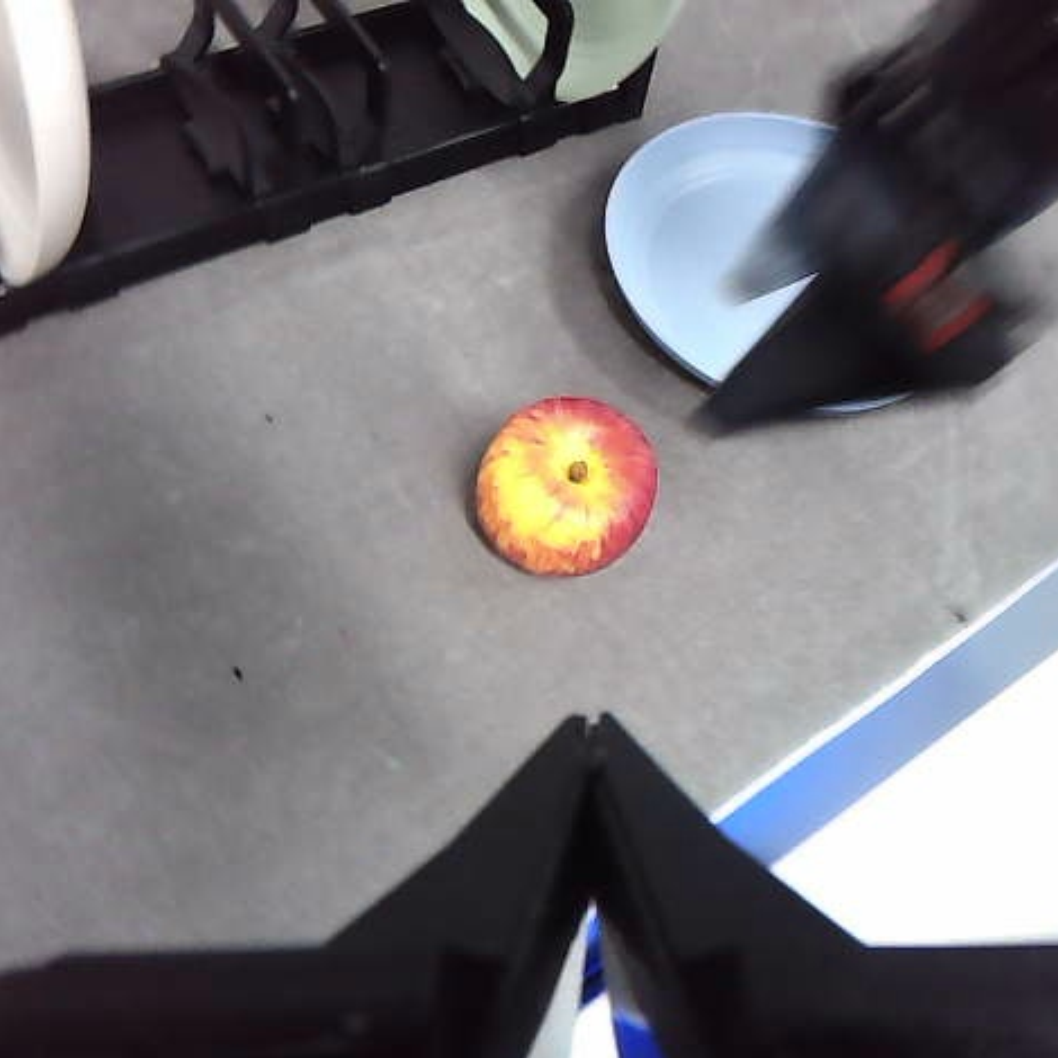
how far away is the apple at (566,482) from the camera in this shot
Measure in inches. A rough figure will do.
17 in

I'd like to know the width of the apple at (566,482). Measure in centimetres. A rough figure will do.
8 cm

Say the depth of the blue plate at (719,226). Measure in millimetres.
555 mm

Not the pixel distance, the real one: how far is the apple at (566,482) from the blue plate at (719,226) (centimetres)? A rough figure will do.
21 cm

